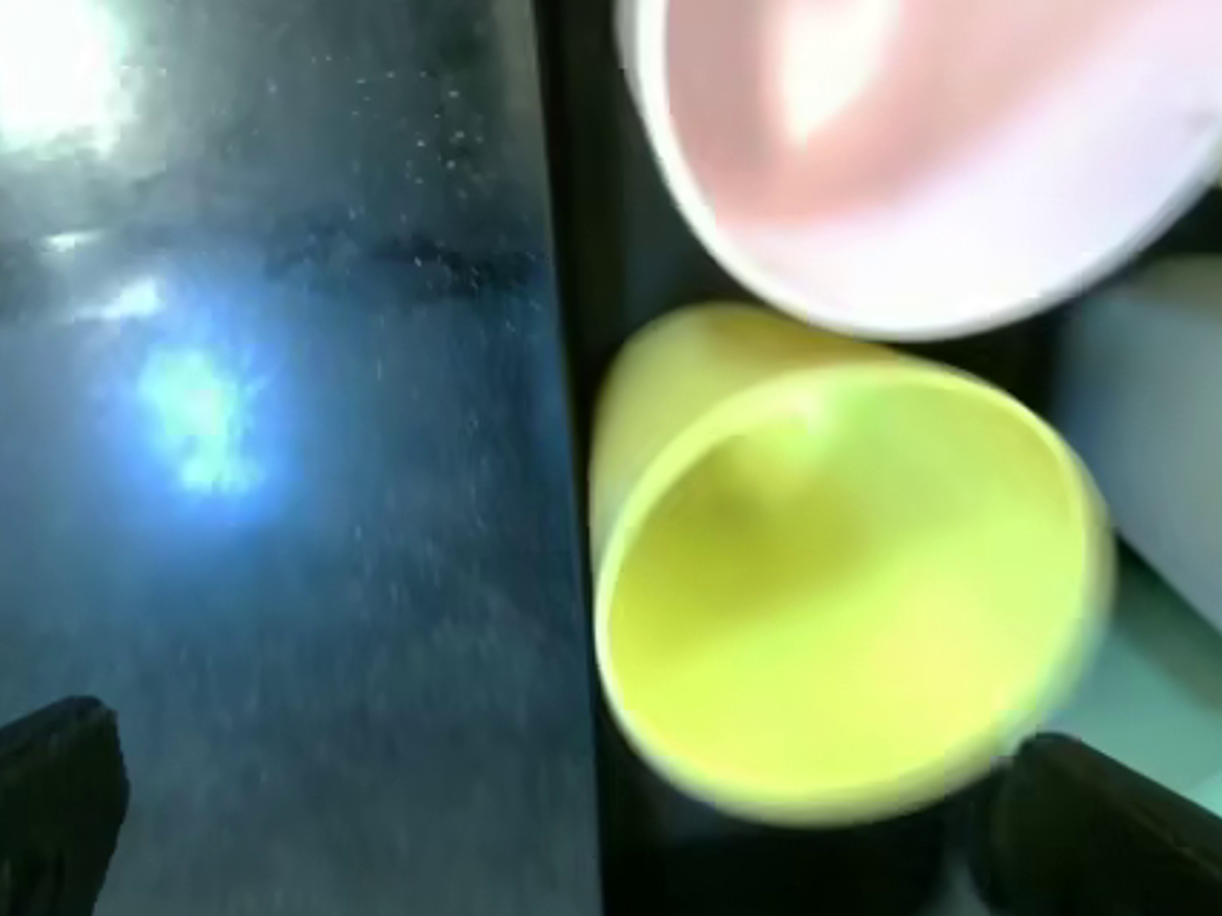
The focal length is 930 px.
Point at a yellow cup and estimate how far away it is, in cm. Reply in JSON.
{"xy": [848, 562], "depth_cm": 17.9}
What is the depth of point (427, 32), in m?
0.186
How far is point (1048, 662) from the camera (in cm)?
14.8
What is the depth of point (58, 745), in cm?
9.3
